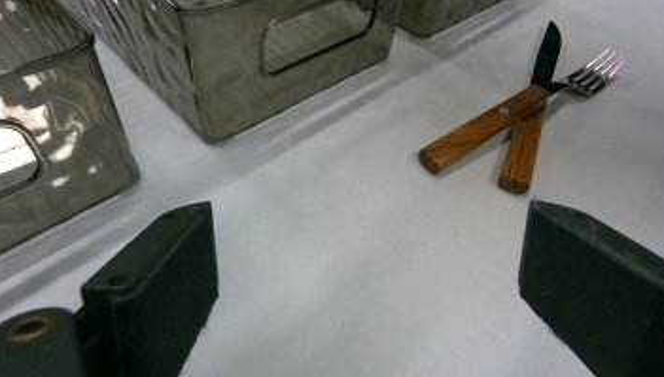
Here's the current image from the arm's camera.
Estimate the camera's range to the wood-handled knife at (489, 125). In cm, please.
23.7 centimeters

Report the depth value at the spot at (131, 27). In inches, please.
8.6 inches

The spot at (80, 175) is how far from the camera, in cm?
17.5 centimeters

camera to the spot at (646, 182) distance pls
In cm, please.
24.1 centimeters

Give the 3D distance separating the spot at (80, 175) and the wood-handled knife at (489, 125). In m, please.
0.209 meters

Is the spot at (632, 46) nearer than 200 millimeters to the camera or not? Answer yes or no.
no

